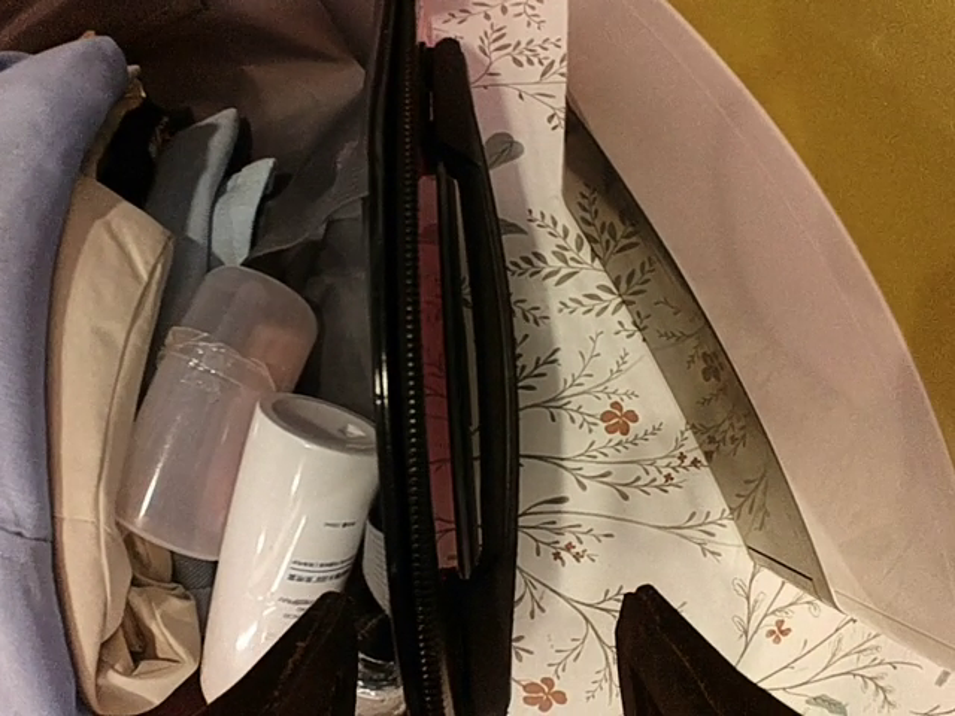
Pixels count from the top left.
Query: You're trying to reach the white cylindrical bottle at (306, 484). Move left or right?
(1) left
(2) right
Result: 1
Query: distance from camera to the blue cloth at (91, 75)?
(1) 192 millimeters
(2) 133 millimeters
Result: 2
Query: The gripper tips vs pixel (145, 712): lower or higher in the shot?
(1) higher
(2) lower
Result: 1
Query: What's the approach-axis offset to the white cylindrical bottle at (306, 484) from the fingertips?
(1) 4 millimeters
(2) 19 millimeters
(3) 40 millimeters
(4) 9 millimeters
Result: 3
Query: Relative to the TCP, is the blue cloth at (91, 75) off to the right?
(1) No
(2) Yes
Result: 1
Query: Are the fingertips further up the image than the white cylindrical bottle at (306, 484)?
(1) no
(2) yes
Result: 1
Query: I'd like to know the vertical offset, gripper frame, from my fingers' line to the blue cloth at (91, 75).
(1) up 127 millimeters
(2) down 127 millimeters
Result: 1
